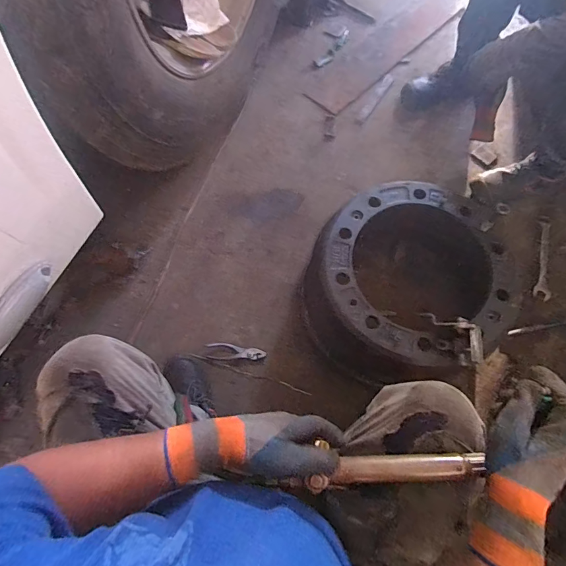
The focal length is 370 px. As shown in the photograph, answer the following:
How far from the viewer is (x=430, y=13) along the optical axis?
4.501 ft

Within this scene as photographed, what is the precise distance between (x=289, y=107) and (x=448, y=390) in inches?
42.21

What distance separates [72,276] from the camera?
3.048 ft

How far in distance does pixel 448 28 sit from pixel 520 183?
73.1 cm

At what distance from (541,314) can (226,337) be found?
32.74 inches

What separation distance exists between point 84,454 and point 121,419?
0.136m

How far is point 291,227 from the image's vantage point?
1075mm

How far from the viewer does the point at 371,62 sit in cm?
128.9

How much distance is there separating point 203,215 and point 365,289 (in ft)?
1.703

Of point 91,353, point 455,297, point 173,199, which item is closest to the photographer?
point 91,353

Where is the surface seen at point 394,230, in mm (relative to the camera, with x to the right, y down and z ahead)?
(292, -138, 966)

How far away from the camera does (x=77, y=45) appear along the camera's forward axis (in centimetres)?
55.5

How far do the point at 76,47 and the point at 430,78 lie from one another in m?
1.081

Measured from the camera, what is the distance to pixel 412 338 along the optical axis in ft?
2.274

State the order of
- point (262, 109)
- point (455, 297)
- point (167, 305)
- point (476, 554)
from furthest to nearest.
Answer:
point (262, 109) > point (167, 305) > point (455, 297) > point (476, 554)

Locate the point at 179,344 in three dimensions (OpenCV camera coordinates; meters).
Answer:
(-0.265, 0.158, 0.944)

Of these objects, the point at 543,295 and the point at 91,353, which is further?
the point at 543,295

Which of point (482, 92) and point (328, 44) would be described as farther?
point (328, 44)

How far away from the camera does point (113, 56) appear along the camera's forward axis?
62.1 centimetres

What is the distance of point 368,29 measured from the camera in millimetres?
1344

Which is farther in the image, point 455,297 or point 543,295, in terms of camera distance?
point 543,295

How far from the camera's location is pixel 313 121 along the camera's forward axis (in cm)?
122.2

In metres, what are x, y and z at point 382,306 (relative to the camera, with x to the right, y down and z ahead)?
(0.273, 0.064, 1.005)
